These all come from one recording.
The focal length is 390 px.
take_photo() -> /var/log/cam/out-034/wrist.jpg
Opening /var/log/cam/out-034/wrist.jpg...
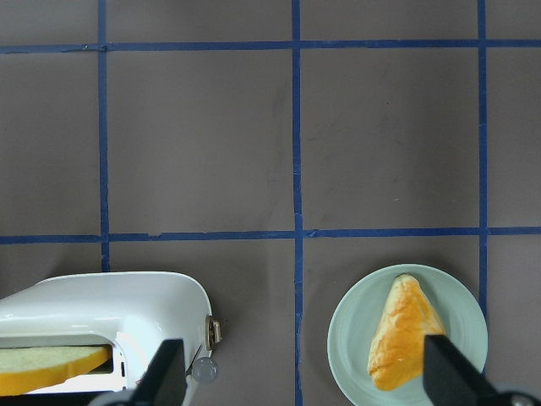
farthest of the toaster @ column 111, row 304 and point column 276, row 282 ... Point column 276, row 282.
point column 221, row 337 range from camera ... 500 mm.
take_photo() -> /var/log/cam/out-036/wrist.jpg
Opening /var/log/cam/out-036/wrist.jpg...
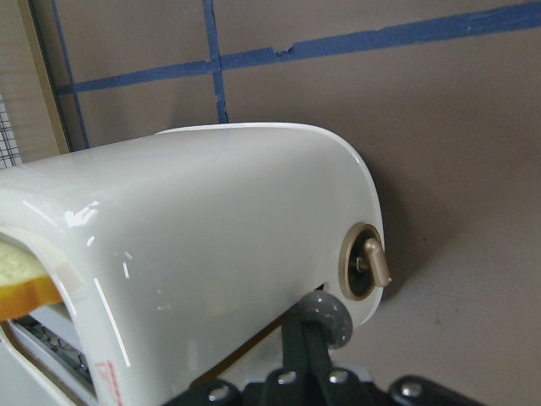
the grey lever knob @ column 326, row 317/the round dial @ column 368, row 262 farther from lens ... The round dial.
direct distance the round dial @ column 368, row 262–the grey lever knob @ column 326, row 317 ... 48 mm.
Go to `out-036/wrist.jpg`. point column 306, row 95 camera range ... 241 mm.
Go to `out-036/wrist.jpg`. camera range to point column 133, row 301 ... 123 mm.
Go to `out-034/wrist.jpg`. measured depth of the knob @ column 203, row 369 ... 357 mm.
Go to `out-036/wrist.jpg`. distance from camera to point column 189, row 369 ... 128 mm.
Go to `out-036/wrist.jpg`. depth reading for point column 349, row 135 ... 230 mm.
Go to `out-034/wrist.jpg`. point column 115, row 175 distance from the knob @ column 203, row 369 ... 267 mm.
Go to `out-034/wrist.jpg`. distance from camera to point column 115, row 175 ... 492 mm.
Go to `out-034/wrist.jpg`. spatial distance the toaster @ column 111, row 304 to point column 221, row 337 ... 181 mm.
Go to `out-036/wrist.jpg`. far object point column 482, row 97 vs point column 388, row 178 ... Point column 388, row 178.
